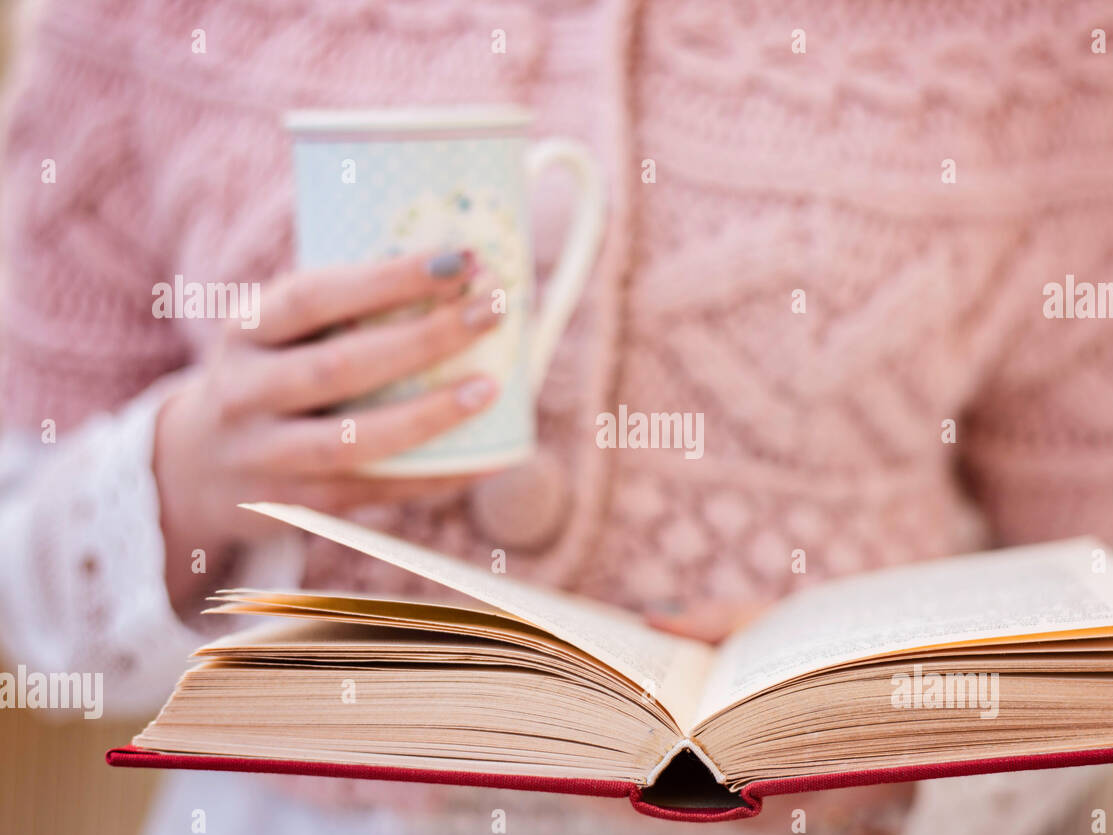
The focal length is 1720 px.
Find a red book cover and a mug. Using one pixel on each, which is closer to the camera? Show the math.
Red book cover: pixel (733, 804), depth ~ 43.9 cm
Mug: pixel (441, 215), depth ~ 48.8 cm
Compare the depths: 43.9 < 48.8
Closer: red book cover
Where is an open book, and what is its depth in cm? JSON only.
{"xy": [701, 698], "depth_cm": 46.4}
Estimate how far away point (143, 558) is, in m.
0.550
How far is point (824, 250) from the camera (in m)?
0.607
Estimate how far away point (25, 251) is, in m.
0.625
